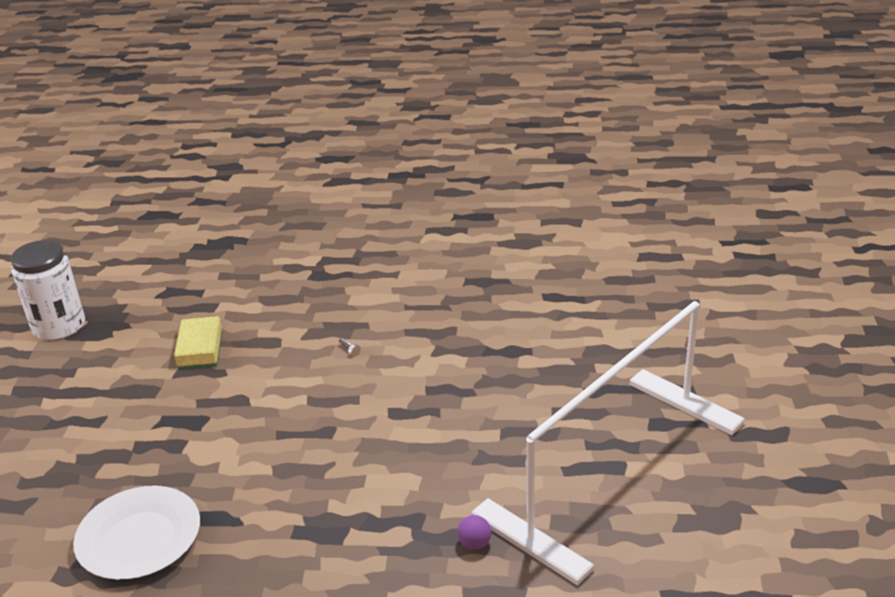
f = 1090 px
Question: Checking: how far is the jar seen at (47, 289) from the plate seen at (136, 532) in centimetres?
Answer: About 46 cm apart.

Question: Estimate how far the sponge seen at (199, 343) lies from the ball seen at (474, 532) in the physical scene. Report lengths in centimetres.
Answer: The distance is about 55 cm.

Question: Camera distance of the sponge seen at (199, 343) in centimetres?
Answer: I'd say 159 cm.

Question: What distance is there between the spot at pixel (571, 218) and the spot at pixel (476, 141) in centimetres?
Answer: I'd say 34 cm.

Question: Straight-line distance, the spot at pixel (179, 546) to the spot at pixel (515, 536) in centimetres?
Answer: Estimated: 39 cm.

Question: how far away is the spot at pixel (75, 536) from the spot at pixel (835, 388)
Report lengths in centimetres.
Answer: They're about 100 cm apart.

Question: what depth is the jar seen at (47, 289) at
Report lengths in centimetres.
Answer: About 160 cm.

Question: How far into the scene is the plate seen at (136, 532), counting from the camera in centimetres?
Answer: 132 cm, roughly.

